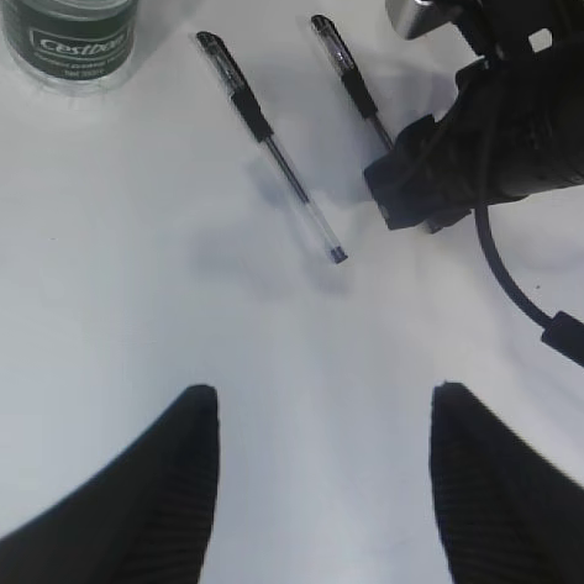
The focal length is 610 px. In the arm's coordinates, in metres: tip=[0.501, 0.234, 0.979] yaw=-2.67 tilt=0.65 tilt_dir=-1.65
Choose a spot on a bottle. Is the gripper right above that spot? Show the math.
Bottle: pixel (69, 37)
Going straight down, the gripper lands at: (171, 395)
Error right in the picture ≈ -0.058 m
Error up in the picture ≈ 0.148 m
Picture right, in the arm's axes = (cos(yaw), sin(yaw)) = (cos(-2.67), sin(-2.67)) = (-0.891, -0.454)
Picture up, in the arm's axes = (-sin(yaw), cos(yaw)) = (0.454, -0.891)
Move = error right × picture right + error up × picture up = -0.058 × (-0.891, -0.454) + 0.148 × (0.454, -0.891) = (0.119, -0.106) m
Goal = tip + move = (0.501, 0.234) + (0.119, -0.106) = (0.620, 0.128) m
Distance to move = √(0.119² + (-0.106)²) = 0.159 m
Lined up (within 0.02 m)? 0.159 ≥ 0.02, so no
